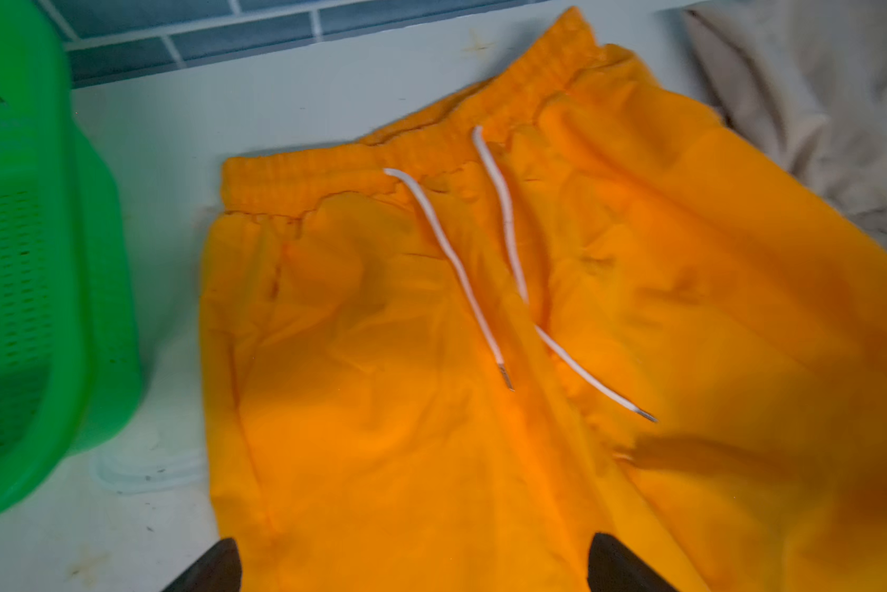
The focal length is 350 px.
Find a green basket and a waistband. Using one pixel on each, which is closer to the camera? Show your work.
Green basket: pixel (30, 375), depth ≈ 23.5 cm
Waistband: pixel (424, 143), depth ≈ 27.4 cm
Comparison: 23.5 < 27.4
Answer: green basket
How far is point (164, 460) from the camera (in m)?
0.233
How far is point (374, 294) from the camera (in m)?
0.249
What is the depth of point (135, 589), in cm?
21.7
